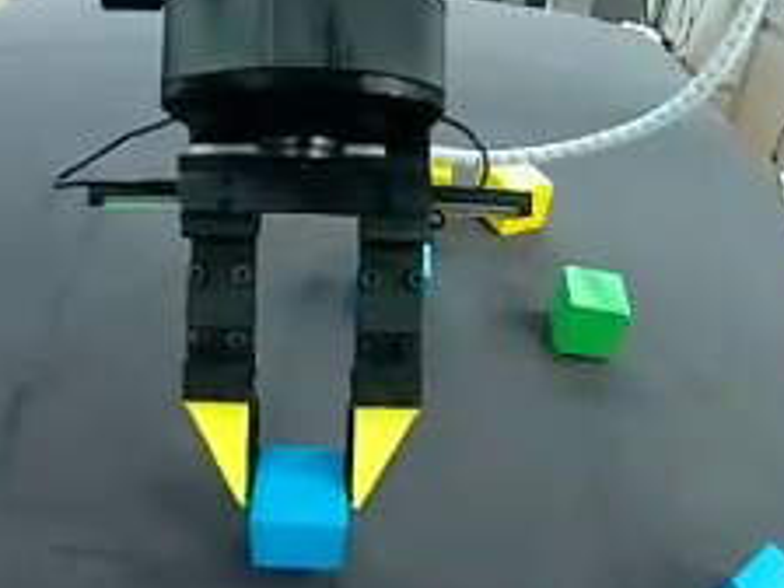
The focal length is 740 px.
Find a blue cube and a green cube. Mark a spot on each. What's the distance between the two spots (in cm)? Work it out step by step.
Blue cube: pixel (299, 491), depth ≈ 23.2 cm
Green cube: pixel (596, 302), depth ≈ 31.4 cm
Difference across the image ≈ 15.0 cm
Depth difference = 31.4 − 23.2 = 8.2 cm
Distance = √(difference across the image² + depth difference²) = √(15.0² + 8.2²) = 17.1 cm
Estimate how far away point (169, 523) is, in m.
0.262
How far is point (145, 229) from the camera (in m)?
0.381
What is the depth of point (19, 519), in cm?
25.7
